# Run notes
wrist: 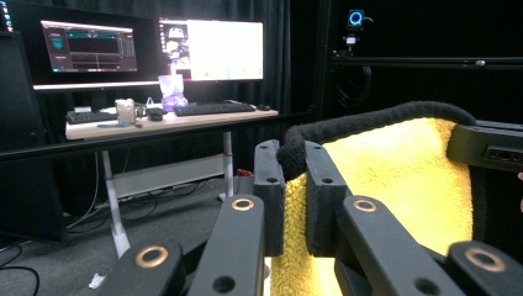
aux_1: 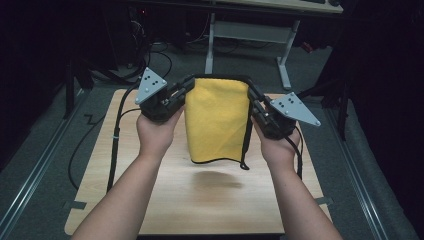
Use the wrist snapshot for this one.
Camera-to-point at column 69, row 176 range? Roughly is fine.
roughly 1.7 m
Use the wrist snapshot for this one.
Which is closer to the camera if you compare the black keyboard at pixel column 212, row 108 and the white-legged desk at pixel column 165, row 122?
the white-legged desk
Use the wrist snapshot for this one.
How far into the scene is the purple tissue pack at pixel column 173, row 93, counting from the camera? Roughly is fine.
roughly 1.5 m
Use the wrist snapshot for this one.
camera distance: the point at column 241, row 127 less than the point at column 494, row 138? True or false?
false
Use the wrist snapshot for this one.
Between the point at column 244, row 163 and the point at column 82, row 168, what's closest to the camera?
the point at column 82, row 168
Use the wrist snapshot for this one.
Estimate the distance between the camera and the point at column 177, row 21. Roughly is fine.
roughly 1.5 m
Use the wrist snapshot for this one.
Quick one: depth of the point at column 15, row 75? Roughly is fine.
roughly 1.1 m
